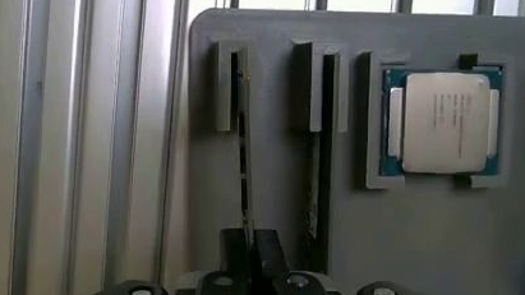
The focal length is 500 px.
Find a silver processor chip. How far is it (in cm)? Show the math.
Location: (445, 132)
Edges: (445, 173), (447, 72)
Size in the image = √((447 - 445)² + (173 - 72)²) = 101 px
Physical size ≈ 4.2 cm
Distance = focal length × physical size / size in the image = 500 × 4.2 / 101 = 20.8 cm
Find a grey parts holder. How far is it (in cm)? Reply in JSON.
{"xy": [445, 238], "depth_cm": 22.7}
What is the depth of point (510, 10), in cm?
23.2
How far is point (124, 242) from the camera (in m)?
0.223
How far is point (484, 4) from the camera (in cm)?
23.4
